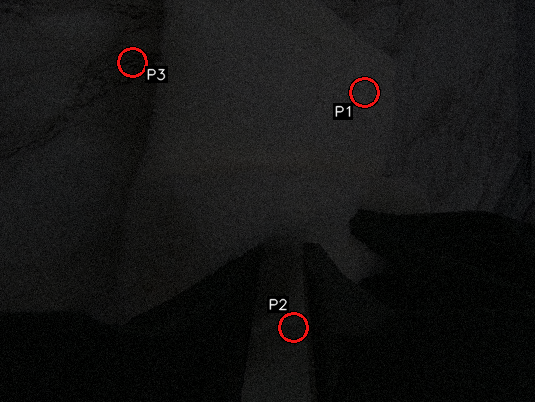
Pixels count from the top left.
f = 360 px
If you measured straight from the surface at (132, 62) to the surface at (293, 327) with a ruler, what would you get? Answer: 15.1 cm
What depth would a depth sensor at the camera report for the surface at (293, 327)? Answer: 20.1 cm
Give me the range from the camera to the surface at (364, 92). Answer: 20.2 cm
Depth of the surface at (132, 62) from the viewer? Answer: 12.9 cm
